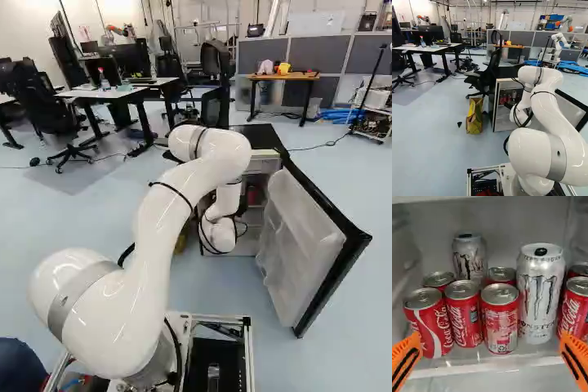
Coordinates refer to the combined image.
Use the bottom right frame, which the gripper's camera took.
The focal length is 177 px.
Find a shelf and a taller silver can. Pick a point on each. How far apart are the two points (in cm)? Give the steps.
Shelf: pixel (483, 367), depth ≈ 25.6 cm
Taller silver can: pixel (540, 295), depth ≈ 24.0 cm
Difference in the image plane ≈ 13.1 cm
Depth difference = 25.6 − 24.0 = 1.6 cm
Straight-line distance = √(difference in the image plane² + depth difference²) = √(13.1² + 1.6²) = 13.2 cm
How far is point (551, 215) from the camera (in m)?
0.44
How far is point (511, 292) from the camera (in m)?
0.25
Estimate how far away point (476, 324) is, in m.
0.27
